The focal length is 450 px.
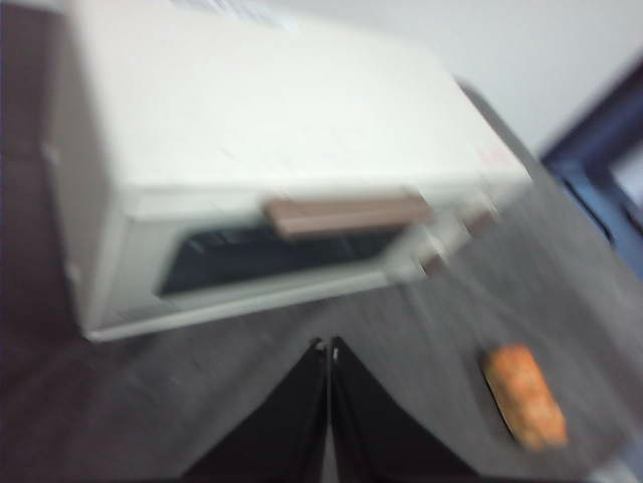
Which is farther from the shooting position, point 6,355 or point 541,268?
point 541,268

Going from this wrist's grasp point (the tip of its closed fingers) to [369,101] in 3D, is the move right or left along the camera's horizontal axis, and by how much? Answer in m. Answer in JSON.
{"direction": "right", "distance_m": 0.031}

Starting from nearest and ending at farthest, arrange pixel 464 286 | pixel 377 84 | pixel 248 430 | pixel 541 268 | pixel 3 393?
pixel 248 430, pixel 3 393, pixel 377 84, pixel 464 286, pixel 541 268

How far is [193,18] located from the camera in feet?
1.061

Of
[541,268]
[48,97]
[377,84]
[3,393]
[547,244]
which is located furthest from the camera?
[547,244]

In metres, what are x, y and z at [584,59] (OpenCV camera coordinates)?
(0.693, -0.495, 1.246)

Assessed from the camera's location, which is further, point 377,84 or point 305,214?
point 377,84

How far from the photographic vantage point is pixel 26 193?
417mm

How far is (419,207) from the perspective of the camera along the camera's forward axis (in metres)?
0.328

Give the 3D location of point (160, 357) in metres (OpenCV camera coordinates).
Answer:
(-0.140, 0.096, 0.380)

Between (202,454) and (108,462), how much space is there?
65mm

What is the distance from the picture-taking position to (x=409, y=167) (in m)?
0.335

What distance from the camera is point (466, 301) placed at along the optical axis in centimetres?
60.2

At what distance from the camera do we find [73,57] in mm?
276

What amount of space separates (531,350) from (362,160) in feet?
1.403

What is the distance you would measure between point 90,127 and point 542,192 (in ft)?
2.834

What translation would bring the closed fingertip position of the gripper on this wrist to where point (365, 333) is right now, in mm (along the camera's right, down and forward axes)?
(38, 69, 367)

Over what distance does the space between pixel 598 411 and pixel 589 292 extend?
0.753 ft

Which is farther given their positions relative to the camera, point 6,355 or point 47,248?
point 47,248

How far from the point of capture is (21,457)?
30.1cm

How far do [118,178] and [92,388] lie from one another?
20.4 cm

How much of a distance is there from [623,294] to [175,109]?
2.733 ft

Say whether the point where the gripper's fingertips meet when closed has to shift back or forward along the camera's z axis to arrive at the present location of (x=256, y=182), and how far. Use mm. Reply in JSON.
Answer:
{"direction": "forward", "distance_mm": 134}

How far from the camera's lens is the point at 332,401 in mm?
105

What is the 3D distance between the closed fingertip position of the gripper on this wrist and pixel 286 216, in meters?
0.151

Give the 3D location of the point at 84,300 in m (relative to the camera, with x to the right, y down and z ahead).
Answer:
(-0.166, 0.040, 0.312)

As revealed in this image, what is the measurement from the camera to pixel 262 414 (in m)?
0.083
